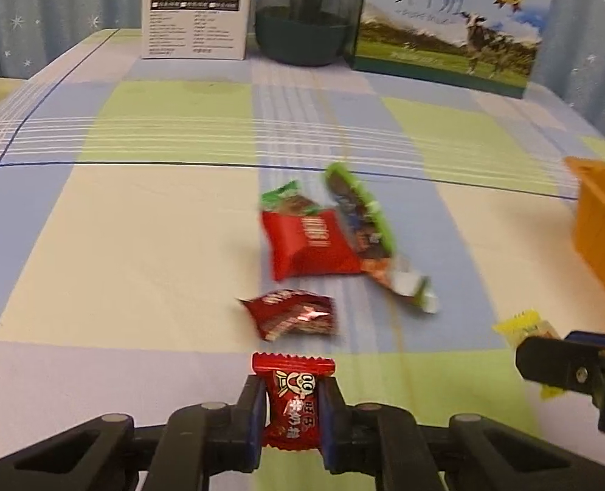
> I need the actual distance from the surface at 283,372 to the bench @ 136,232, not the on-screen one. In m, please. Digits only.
0.176
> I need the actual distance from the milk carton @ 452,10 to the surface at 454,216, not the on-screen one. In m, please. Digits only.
0.356
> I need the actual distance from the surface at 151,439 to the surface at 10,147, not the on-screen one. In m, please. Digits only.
0.363
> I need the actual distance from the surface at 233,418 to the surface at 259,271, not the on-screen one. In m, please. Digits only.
0.171
